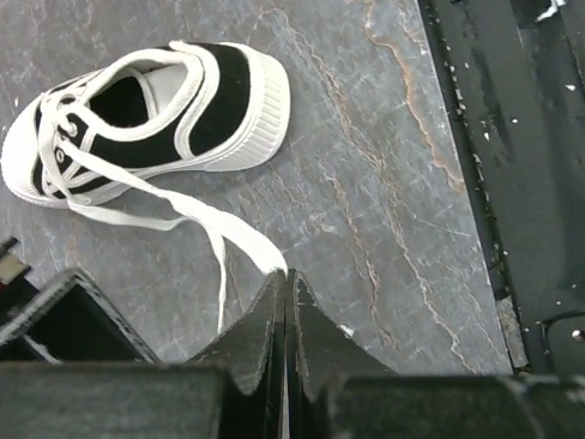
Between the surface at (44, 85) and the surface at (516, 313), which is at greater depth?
The surface at (44, 85)
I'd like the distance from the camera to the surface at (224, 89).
9.8 in
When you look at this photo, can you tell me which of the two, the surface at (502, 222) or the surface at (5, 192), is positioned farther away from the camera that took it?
The surface at (5, 192)
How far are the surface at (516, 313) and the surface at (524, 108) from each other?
4.4 in
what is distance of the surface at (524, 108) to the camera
10.0 in
